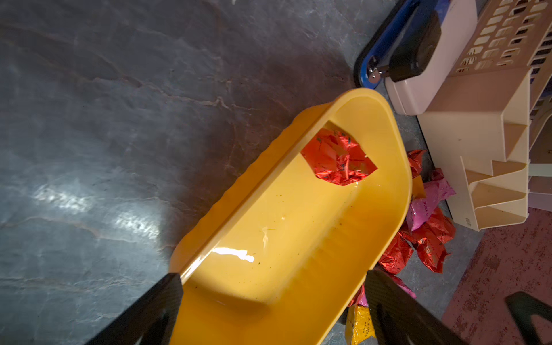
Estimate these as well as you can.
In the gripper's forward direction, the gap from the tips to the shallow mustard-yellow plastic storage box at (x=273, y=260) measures 3.6 inches.
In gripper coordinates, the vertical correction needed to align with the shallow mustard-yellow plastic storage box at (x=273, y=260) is 3.8 inches down.
